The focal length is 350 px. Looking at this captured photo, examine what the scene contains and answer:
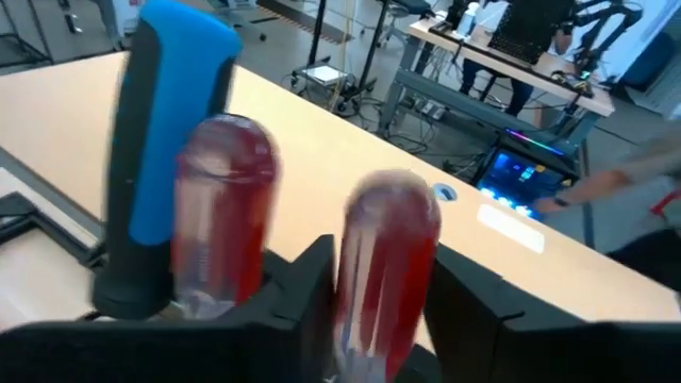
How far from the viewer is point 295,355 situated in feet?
0.177

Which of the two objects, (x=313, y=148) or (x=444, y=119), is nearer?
(x=313, y=148)

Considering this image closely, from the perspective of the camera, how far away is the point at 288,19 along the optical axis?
305.9 cm

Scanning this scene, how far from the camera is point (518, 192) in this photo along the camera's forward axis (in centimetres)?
167.9

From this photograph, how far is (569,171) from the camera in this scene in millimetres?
1559

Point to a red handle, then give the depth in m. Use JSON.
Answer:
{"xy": [388, 265], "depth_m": 0.082}

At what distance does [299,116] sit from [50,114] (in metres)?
0.639

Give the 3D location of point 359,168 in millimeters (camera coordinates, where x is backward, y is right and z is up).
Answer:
(-987, 37, 69)

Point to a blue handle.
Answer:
(165, 138)

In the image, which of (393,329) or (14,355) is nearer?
(14,355)

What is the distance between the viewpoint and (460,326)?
0.073 meters

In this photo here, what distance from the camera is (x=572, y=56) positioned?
5.888 feet

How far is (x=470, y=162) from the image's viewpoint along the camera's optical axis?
2053 mm

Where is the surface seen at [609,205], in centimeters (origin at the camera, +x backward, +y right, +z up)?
(-224.9, 174.3, -8.7)

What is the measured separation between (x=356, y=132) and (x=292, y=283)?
1.089 meters

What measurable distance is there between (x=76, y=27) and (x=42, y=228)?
2.407 meters

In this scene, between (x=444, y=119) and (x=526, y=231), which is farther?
(x=444, y=119)

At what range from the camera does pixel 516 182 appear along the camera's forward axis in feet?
5.446

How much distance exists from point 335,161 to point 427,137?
4.480 feet
